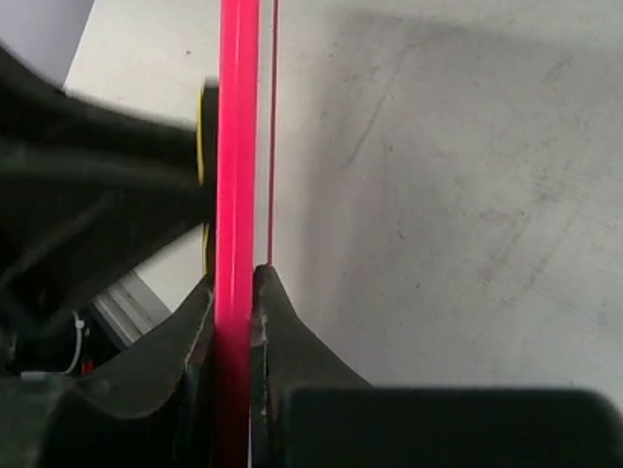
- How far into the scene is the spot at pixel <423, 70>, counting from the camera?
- 0.374 metres
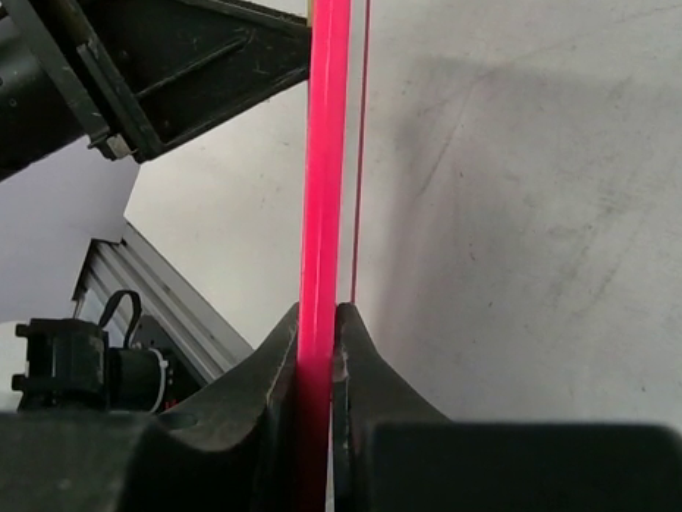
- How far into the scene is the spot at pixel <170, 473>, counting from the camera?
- 0.045 metres
